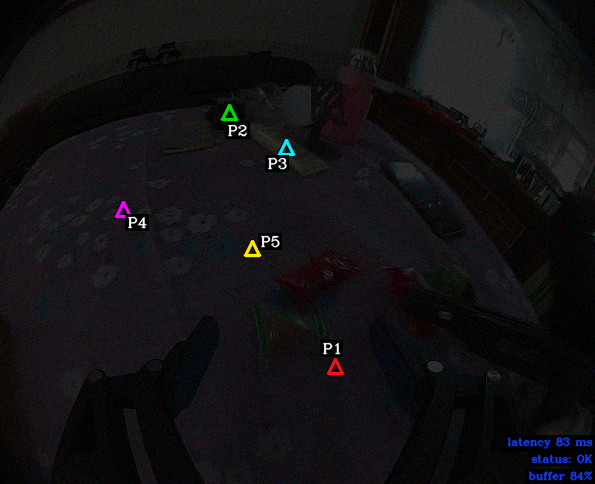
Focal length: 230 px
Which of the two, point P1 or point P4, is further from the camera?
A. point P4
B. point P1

A

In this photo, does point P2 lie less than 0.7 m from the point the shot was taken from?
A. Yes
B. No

A

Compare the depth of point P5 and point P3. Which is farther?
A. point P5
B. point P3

B

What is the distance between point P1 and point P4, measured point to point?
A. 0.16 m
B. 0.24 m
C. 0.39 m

B

